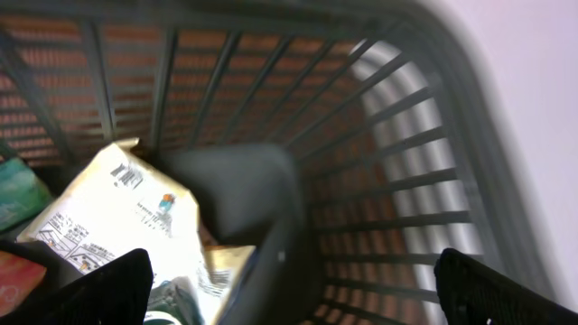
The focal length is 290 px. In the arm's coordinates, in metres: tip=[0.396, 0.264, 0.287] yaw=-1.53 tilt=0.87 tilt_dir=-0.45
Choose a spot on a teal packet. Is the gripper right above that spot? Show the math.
Teal packet: pixel (24, 193)
Where the gripper would land: (177, 254)
Error right in the image ≈ -0.124 m
Error up in the image ≈ 0.047 m
Image right, in the arm's axes = (cos(yaw), sin(yaw)) = (cos(-1.53), sin(-1.53)) = (0.041, -0.999)
Image up, in the arm's axes = (-sin(yaw), cos(yaw)) = (0.999, 0.041)
Move = error right × image right + error up × image up = -0.124 × (0.041, -0.999) + 0.047 × (0.999, 0.041) = (0.042, 0.126) m
Goal = tip + move = (0.396, 0.264) + (0.042, 0.126) = (0.438, 0.390) m
Length of the move = √(0.042² + 0.126²) = 0.133 m
Lined up (within 0.02 m)? 0.133 ≥ 0.02, so no
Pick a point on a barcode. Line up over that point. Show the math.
Barcode: pixel (125, 172)
Where the gripper would land: (177, 254)
Error right in the image ≈ -0.054 m
Error up in the image ≈ 0.069 m
Image right, in the arm's axes = (cos(yaw), sin(yaw)) = (cos(-1.53), sin(-1.53)) = (0.041, -0.999)
Image up, in the arm's axes = (-sin(yaw), cos(yaw)) = (0.999, 0.041)
Move = error right × image right + error up × image up = -0.054 × (0.041, -0.999) + 0.069 × (0.999, 0.041) = (0.067, 0.057) m
Goal = tip + move = (0.396, 0.264) + (0.067, 0.057) = (0.463, 0.321) m
Length of the move = √(0.067² + 0.057²) = 0.088 m
Lined up already (within 0.02 m)? 0.088 ≥ 0.02, so no
